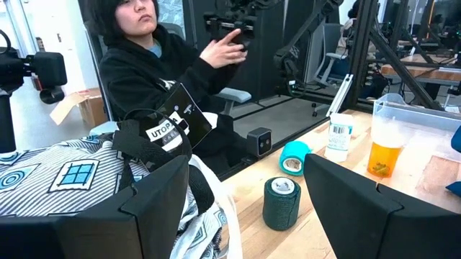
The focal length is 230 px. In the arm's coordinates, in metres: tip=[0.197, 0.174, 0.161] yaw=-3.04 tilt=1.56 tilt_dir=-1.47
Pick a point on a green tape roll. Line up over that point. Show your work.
Green tape roll: at (282, 190)
Spot straight below the gripper: below the picture
Gap right in the picture ≈ 0.048 m
Gap up in the picture ≈ 0.146 m
Picture right, in the arm's axes = (cos(yaw), sin(yaw)) = (cos(-3.04), sin(-3.04)) = (-0.995, -0.101)
Picture up, in the arm's axes = (-sin(yaw), cos(yaw)) = (0.101, -0.995)
Move = gap right * picture right + gap up * picture up = 0.048 * (-0.995, -0.101) + 0.146 * (0.101, -0.995) = (-0.033, -0.150) m
Goal = tip + move = (0.197, 0.174) + (-0.033, -0.150) = (0.164, 0.024) m
Length of the move = sqrt((-0.033)^2 + (-0.150)^2) = 0.154 m
Already lined up (within 0.02 m)? 0.154 >= 0.02, so no
